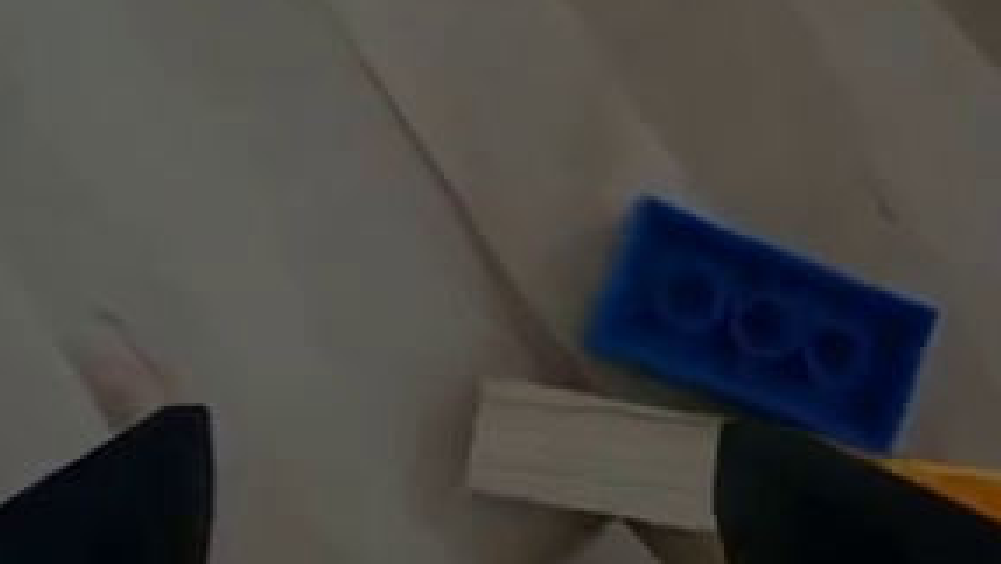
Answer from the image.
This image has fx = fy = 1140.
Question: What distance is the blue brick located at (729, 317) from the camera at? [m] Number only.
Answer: 0.236

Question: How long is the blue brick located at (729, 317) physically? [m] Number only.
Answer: 0.065

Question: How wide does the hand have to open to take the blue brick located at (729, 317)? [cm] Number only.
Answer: 3.4

